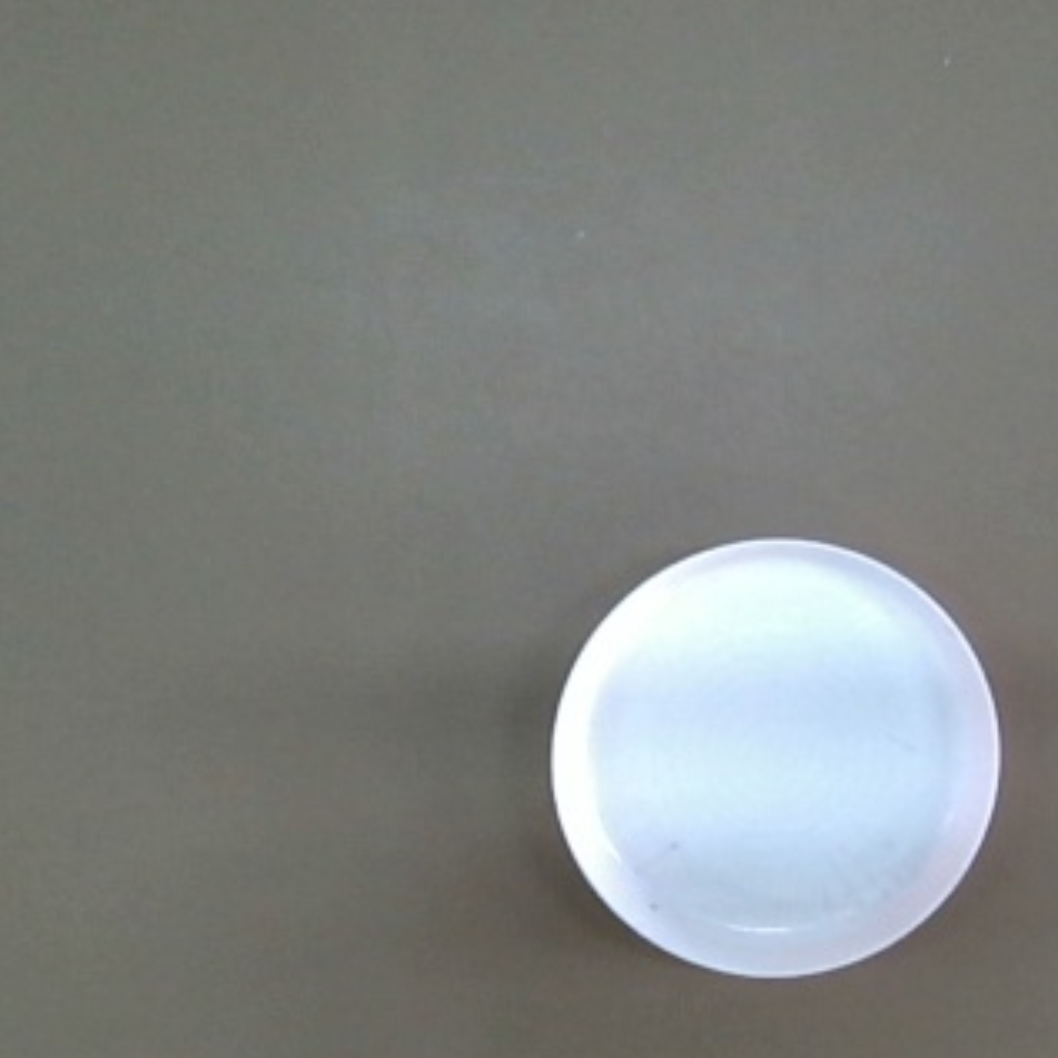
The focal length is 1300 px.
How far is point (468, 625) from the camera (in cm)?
53.7
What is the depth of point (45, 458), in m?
0.523
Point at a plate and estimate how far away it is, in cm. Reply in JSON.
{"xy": [775, 745], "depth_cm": 54.5}
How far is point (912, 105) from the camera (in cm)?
50.6
